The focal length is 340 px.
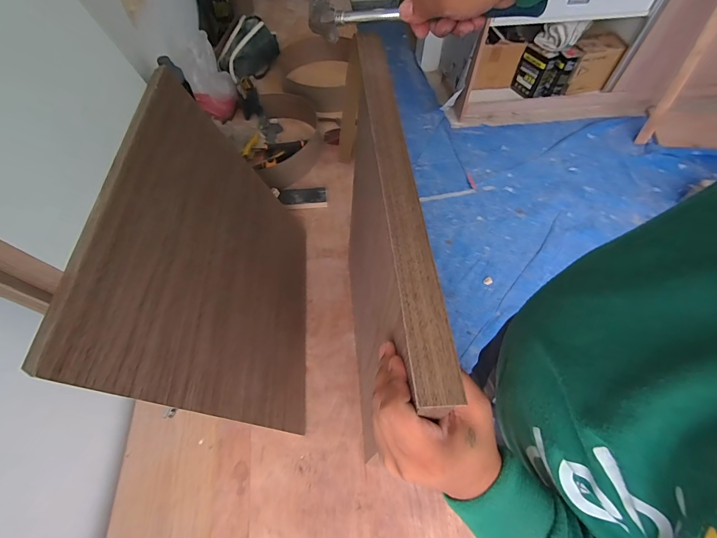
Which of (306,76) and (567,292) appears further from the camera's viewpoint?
(306,76)

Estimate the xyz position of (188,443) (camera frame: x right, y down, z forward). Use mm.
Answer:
(-308, 317, 603)

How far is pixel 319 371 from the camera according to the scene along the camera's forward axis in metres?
0.663

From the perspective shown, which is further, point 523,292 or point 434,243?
point 434,243

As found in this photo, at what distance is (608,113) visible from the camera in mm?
2041

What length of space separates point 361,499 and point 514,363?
0.387 m

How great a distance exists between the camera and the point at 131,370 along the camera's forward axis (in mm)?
330

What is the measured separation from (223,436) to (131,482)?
159mm

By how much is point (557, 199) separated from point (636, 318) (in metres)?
1.741

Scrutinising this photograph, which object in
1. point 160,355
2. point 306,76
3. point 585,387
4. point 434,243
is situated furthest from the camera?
point 434,243

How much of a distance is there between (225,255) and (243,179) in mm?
168

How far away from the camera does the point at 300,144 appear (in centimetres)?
99.8

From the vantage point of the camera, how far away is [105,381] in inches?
11.97

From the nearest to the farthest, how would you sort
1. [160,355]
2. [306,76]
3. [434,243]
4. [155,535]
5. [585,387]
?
1. [585,387]
2. [160,355]
3. [155,535]
4. [306,76]
5. [434,243]

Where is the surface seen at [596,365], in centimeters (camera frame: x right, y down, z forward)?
(16.4, 6.7, 24.0)

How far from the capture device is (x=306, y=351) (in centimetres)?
68.9

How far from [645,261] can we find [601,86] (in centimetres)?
231.4

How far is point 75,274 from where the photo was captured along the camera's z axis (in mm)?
310

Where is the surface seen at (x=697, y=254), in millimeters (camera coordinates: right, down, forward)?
(186, -8, 195)

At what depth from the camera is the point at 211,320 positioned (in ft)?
1.526

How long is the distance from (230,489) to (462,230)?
1403mm

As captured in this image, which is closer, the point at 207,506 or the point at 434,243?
the point at 207,506

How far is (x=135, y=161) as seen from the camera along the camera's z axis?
1.336 ft
